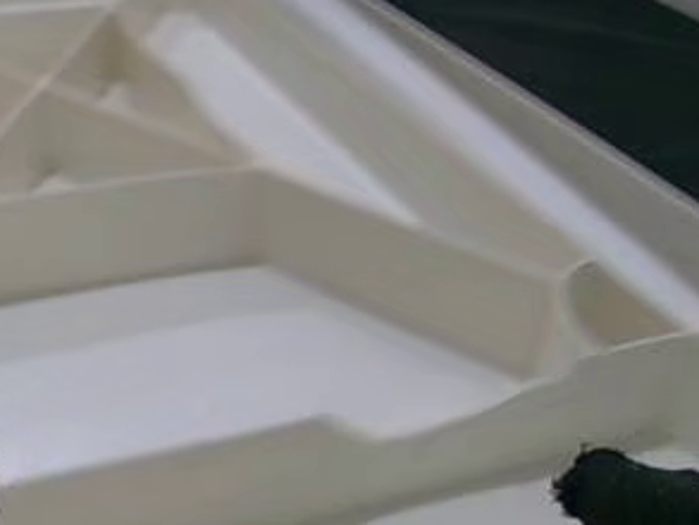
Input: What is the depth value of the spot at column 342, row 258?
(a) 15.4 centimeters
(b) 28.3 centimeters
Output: b
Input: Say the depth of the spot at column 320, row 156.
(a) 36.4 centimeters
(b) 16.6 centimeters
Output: a
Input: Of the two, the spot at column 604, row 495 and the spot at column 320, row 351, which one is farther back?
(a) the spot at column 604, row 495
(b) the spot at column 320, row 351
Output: b
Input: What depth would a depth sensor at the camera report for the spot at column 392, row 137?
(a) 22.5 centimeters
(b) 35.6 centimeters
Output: b
